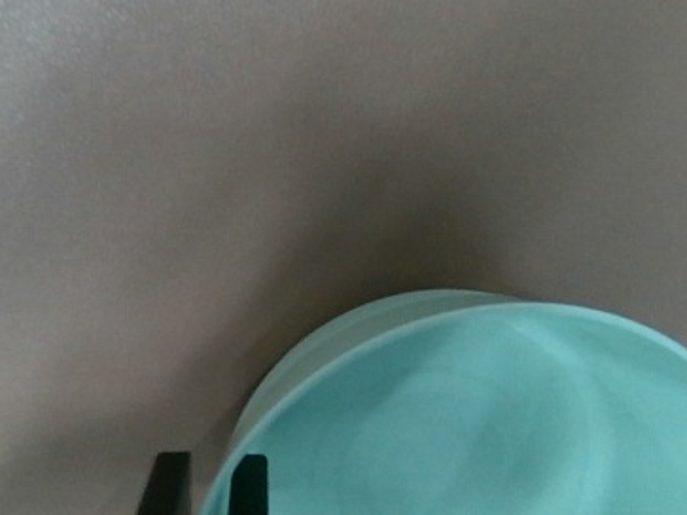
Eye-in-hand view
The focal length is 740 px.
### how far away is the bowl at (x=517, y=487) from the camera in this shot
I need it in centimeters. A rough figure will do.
Roughly 20 cm

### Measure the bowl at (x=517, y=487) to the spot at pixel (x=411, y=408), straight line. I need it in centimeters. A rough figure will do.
Roughly 4 cm

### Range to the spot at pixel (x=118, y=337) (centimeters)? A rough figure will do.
Roughly 17 cm

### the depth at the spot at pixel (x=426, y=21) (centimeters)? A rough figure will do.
Roughly 16 cm

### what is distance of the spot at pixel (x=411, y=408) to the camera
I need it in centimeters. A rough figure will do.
Roughly 19 cm

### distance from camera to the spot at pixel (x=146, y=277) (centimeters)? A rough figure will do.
Roughly 16 cm

